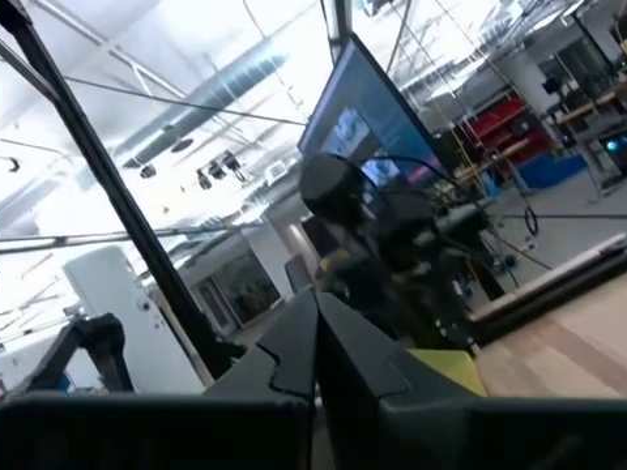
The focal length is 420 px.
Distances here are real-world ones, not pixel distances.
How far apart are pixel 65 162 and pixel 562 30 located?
563.6 centimetres

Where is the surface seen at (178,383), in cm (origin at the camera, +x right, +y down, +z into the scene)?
(-126.8, 138.8, 384.3)

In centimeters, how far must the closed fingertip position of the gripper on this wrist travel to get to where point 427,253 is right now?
39.7

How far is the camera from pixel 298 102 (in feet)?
16.584

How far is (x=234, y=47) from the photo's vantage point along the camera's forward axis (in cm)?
381.2

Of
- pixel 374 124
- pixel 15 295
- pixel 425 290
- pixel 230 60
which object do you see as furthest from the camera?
pixel 15 295

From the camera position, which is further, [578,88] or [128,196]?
[578,88]

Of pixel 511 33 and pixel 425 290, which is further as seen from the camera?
pixel 511 33

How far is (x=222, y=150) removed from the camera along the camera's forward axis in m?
5.101

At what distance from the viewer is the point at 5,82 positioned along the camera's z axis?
2656 millimetres

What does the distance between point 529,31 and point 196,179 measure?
14.174 feet

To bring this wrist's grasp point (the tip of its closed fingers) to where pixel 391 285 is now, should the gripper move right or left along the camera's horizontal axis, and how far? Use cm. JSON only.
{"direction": "right", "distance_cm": 7.9}

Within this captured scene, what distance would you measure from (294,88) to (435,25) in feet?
6.126

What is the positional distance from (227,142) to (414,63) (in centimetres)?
243.8

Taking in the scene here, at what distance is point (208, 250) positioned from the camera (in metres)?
5.010

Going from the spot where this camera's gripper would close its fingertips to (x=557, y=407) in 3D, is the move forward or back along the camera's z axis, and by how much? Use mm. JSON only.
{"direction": "back", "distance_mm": 73}

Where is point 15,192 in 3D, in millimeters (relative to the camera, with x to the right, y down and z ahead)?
(-2703, -387, 3577)

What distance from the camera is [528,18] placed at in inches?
204.98

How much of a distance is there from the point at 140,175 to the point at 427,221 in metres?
4.349

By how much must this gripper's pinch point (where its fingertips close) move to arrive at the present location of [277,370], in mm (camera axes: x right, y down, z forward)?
(-6, 2, -45)

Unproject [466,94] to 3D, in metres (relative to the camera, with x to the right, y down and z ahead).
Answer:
(1.868, -1.725, 5.381)

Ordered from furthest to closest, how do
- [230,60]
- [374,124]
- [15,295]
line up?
[15,295] > [230,60] > [374,124]

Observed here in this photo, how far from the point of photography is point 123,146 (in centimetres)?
395.2

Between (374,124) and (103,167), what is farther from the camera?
(374,124)

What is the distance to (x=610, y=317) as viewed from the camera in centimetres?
61.5

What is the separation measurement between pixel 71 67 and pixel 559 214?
5122 mm

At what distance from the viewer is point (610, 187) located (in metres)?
5.019
